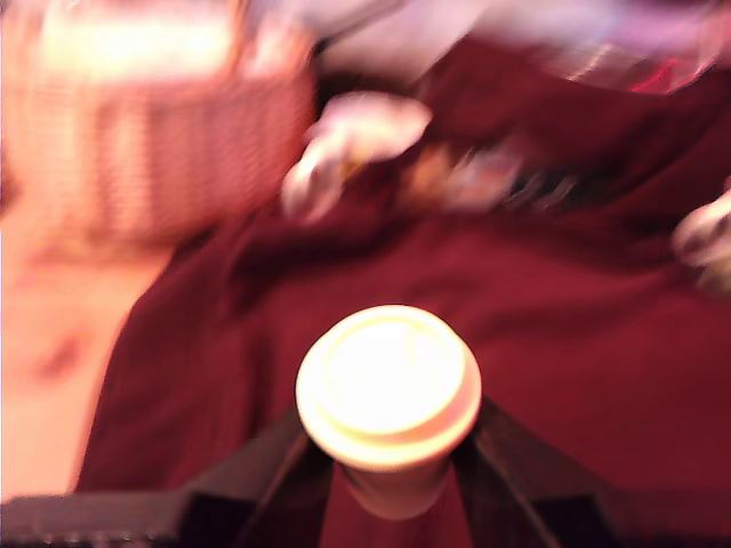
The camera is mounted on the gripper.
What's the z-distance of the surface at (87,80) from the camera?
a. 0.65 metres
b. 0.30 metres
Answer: b.
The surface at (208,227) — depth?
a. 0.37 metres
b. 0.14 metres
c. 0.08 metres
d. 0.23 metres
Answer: a.
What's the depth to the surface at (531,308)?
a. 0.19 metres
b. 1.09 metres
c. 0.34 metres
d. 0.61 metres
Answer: c.
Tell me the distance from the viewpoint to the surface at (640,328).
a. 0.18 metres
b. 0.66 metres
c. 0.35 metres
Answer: c.
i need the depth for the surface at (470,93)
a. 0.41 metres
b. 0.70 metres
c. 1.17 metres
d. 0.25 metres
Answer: a.
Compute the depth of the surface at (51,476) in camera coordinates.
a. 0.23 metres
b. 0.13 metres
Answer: a.
